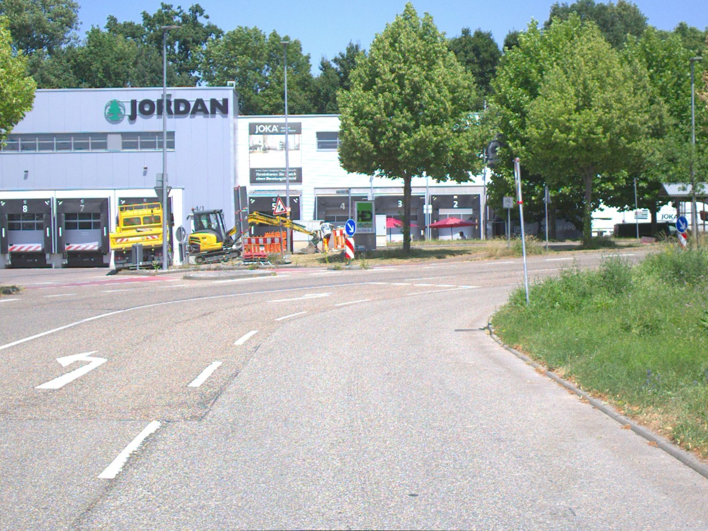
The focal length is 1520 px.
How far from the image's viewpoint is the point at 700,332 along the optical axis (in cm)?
1804

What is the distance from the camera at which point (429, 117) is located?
62912 mm

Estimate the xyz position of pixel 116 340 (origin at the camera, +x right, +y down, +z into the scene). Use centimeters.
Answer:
(-336, 106, 2145)

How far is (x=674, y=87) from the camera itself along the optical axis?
7344 centimetres

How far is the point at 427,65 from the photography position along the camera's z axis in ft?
203

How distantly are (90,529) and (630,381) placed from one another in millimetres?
7789

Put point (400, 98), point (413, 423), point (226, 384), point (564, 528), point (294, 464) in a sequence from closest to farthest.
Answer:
point (564, 528) → point (294, 464) → point (413, 423) → point (226, 384) → point (400, 98)

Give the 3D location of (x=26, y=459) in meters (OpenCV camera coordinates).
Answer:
(-2.24, 1.31, 10.33)

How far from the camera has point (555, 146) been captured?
63.7 meters

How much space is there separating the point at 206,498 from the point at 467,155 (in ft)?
185

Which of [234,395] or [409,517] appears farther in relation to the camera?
[234,395]

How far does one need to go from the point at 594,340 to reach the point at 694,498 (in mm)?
8977

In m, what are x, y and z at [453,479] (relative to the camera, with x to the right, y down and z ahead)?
(0.62, 1.33, 9.55)

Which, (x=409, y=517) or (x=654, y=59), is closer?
(x=409, y=517)

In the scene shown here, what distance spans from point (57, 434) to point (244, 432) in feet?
4.68

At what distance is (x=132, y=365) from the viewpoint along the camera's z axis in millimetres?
17559

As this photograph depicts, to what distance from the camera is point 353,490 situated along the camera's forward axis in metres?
9.16

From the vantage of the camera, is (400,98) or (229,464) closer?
(229,464)

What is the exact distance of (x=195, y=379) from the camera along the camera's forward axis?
1594 centimetres

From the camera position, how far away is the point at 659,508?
866 cm

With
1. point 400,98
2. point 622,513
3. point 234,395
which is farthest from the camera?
point 400,98

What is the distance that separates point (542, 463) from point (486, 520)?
7.25 feet

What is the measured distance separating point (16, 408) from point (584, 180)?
201ft
